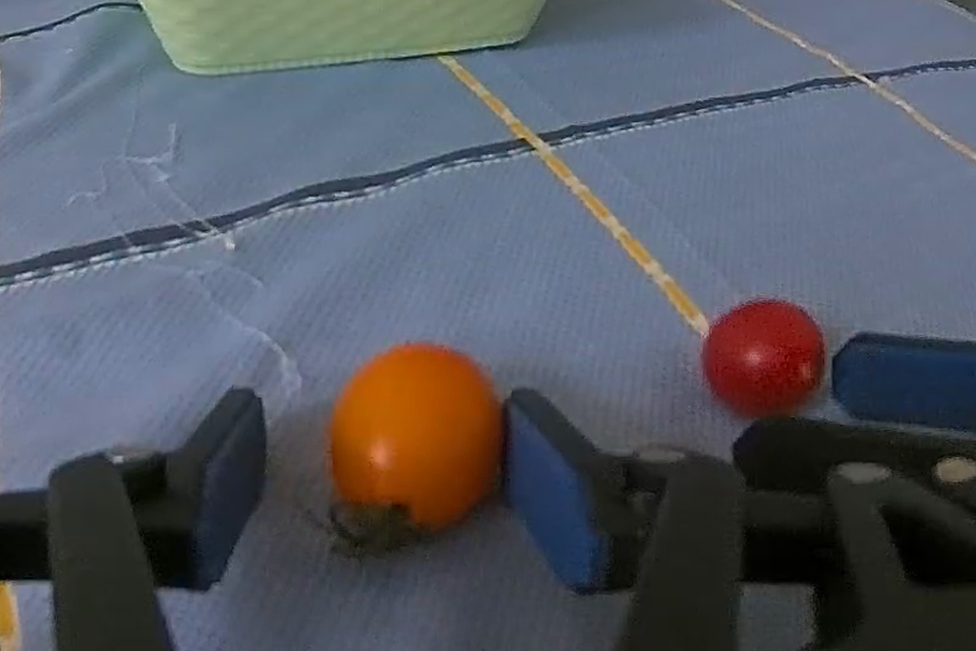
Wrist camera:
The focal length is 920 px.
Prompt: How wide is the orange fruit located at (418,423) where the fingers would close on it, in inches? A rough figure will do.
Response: roughly 1 inch

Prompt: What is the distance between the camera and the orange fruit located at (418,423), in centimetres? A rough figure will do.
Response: Estimated at 14 centimetres.

